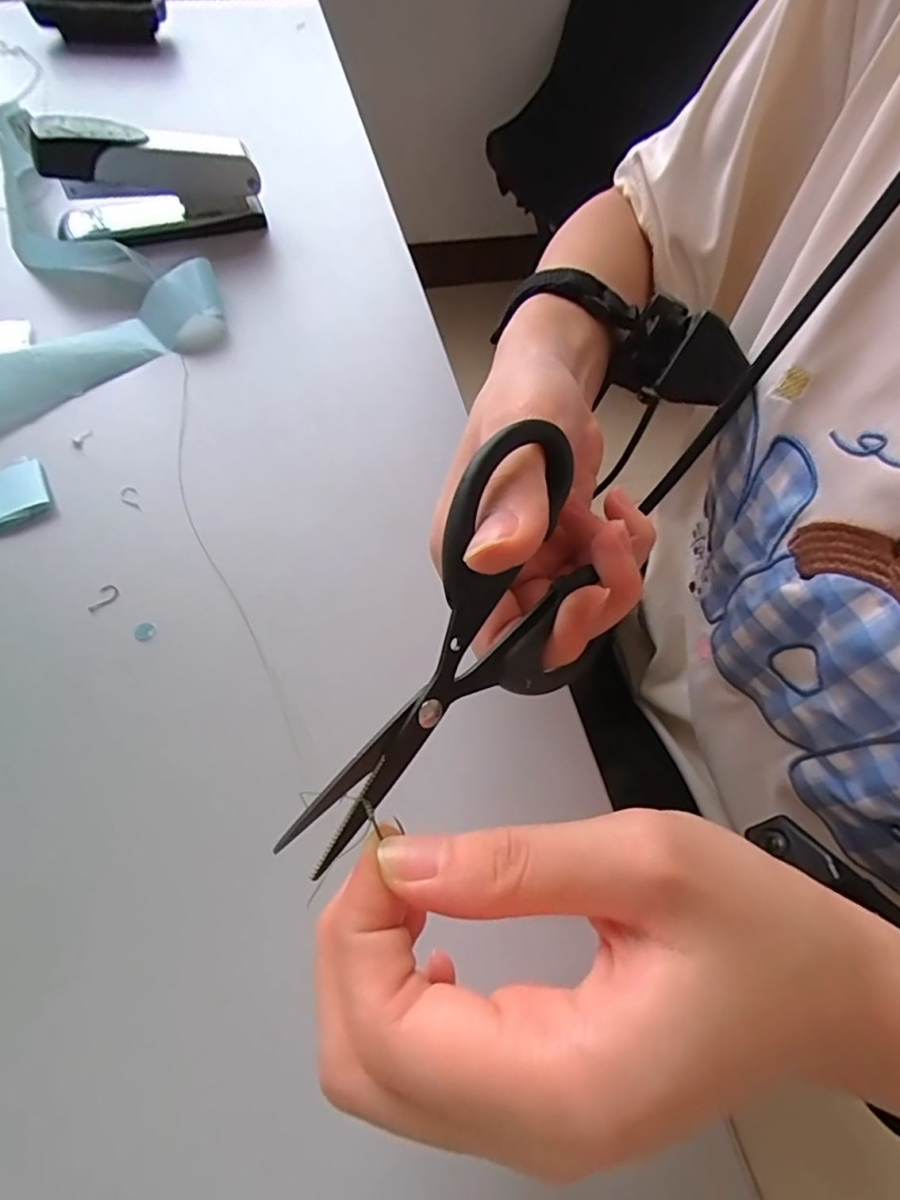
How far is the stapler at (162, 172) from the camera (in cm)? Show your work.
Edge pixels: (34, 166), (262, 189)
Physical size ≈ 13.7 cm
Size in the image = √((262 − 34)² + (189 − 166)²) = 229 px
Focal length ≈ 560 px
Depth = focal length × physical size / size in the image = 560 × 13.7 / 229 = 33.5 cm
